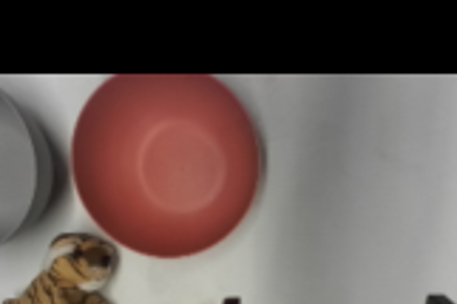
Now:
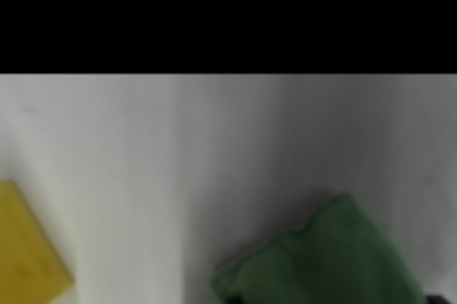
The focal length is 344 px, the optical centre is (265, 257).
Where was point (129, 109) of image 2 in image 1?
[256, 288]
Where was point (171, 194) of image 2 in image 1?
out of view
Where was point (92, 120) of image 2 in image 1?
[242, 292]
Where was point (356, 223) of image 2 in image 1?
out of view
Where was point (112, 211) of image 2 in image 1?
out of view
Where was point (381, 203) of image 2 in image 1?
out of view
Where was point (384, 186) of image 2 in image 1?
out of view
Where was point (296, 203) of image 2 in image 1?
out of view
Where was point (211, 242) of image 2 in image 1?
out of view
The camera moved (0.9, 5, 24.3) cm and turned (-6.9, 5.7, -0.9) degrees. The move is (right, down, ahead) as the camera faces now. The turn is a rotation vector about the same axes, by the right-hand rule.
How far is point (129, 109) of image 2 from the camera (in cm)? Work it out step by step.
Same point in image 1: (256, 288)
Lens distortion: small
Without the rotation = (256, 288) rotated by (6.9, -5.7, 0.9) degrees = (221, 246)
Parallax in y = 246 − 109 = 137 px
Pixels from centre = 246 − 257 = -11 px
Depth = (focal length × move down − pixels from centre × move ahead) ÷ parallax = (344 × 5 − (-11) × 24.3) ÷ 137 = (1720 − (-267.3)) ÷ 137 = 1987.3 ÷ 137 = 14.5 cm
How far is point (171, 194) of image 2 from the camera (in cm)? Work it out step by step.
Same point in image 1: out of view, so can't triangulate
Depth by eye ≈ 15.6 cm
